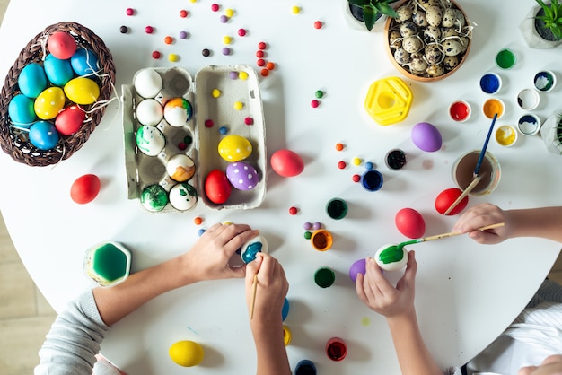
distance camera to the cardboard egg carton: 1.2 m
the yellow egg at pixel x=82, y=91 to the cardboard egg carton at pixel x=199, y=131 straight line: 0.2 m
spatial distance the yellow plastic container at pixel x=389, y=100 to pixel x=530, y=217: 0.3 m
measured depth of the blue egg at pixel x=32, y=80: 1.1 m
3D distance between the blue egg at pixel x=32, y=80 and the red egg at pixel x=217, y=187: 0.3 m
Euclidean pixel x=398, y=161–pixel x=489, y=13: 0.3 m
